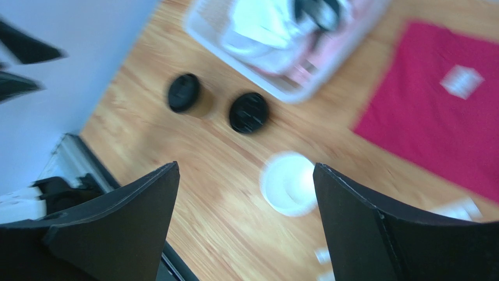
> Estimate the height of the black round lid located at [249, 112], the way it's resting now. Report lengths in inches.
1.2
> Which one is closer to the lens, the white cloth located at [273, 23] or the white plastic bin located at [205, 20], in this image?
white cloth
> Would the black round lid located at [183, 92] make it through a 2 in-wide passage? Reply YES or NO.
NO
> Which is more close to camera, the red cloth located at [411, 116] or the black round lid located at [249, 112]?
red cloth
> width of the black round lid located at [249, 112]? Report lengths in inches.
3.5
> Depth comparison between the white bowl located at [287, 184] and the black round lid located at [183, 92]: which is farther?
black round lid
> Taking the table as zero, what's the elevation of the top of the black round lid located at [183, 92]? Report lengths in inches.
4.1
